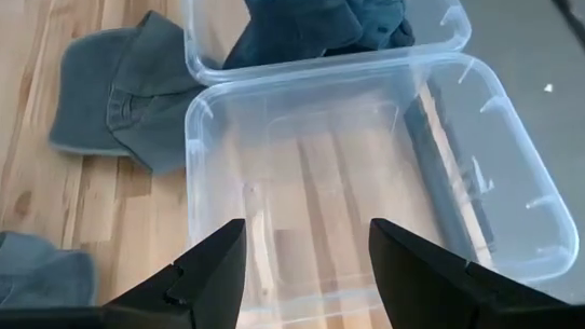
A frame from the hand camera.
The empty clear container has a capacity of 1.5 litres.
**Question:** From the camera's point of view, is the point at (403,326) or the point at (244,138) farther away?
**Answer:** The point at (244,138)

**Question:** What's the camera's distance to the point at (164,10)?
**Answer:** 55.1 cm

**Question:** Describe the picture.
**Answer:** A black two-fingered gripper is over an empty clear plastic bin on a wooden surface, with another bin holding dark blue-green cloth behind it and similar cloth items to the left.

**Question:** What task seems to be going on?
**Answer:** The gripper seems to be sorting caps or similar cloth items into clear plastic bins.

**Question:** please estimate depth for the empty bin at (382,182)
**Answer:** 42.0 cm

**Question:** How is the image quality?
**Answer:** Bright but slightly blurry

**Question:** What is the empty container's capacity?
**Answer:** 1.5 litres

